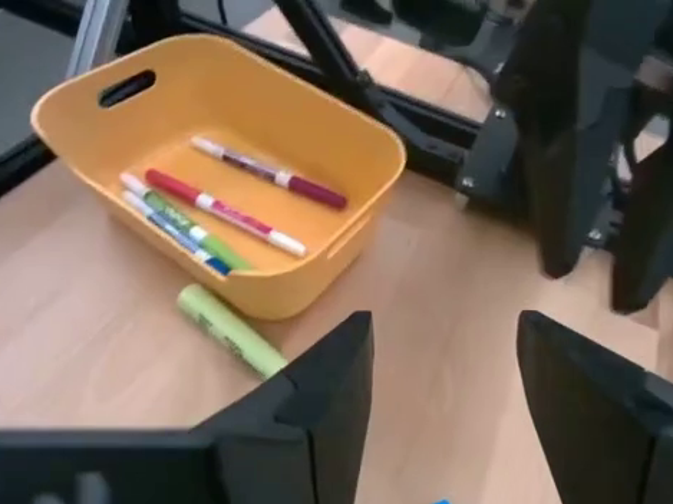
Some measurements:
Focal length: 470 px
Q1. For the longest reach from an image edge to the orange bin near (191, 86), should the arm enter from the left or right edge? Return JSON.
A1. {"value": "right"}

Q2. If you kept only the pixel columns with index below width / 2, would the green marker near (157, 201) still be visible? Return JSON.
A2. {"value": "yes"}

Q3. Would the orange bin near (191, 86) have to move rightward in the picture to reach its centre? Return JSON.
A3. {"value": "yes"}

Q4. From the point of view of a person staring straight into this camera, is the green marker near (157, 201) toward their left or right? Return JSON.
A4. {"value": "right"}

